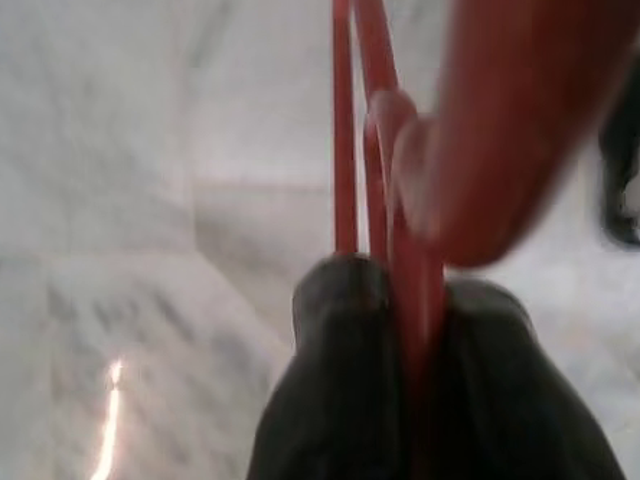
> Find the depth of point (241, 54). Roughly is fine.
64 centimeters
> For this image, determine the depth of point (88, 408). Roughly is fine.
87 centimeters
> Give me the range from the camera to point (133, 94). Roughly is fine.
70 centimeters
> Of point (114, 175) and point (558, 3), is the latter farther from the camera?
no
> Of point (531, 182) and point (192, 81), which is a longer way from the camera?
point (192, 81)
